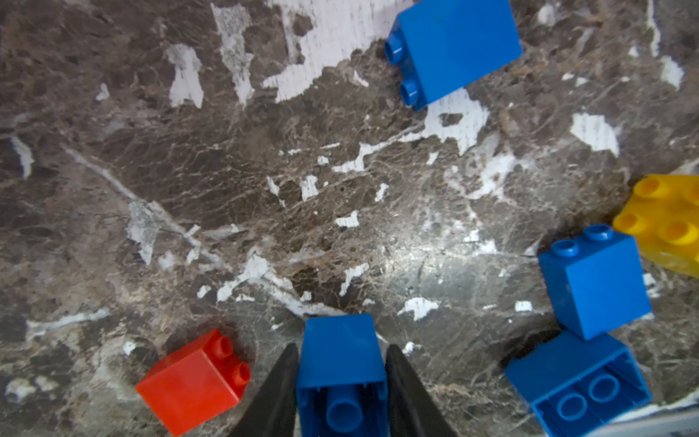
Order the spot at pixel 97,325 and the blue brick @ 340,363 by distance to the camera: which is closest?
The blue brick @ 340,363

What depth does the camera see the spot at pixel 320,199 at? Measure in centimetres.
11.5 cm

How far back from the lens is the spot at pixel 350,78? Measure in centimetres.
10.6 cm

Can you measure the blue brick @ 340,363 to the spot at pixel 320,199? Measure in centimetres.
6.3 cm

